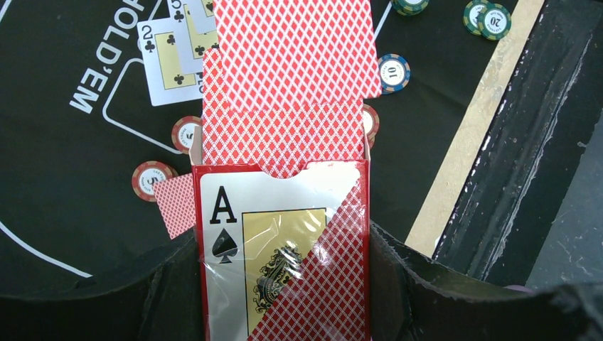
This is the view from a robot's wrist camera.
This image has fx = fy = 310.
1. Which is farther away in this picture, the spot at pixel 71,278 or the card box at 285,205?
The more distant is the spot at pixel 71,278.
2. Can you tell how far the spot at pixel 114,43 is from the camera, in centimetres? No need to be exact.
I'd estimate 31 centimetres.
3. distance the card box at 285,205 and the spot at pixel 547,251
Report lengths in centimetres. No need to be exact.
Just about 38 centimetres.
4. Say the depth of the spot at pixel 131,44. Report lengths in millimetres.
Its depth is about 310 millimetres.
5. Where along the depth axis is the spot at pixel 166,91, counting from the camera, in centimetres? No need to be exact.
31 centimetres.
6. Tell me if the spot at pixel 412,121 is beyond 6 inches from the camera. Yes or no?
yes
